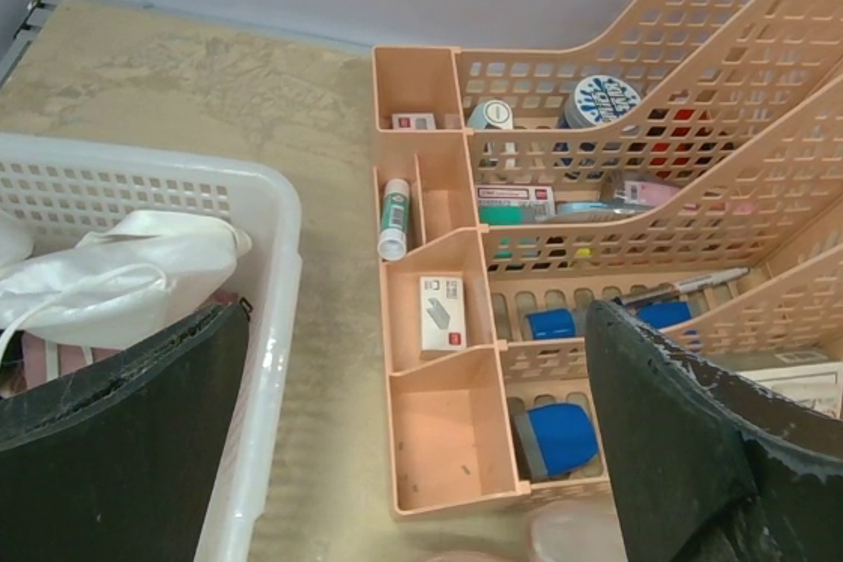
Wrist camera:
<question>Determine whether the white basket at x=68, y=185 is within 200 millimeters of the end-effector fingertips.</question>
<answer>no</answer>
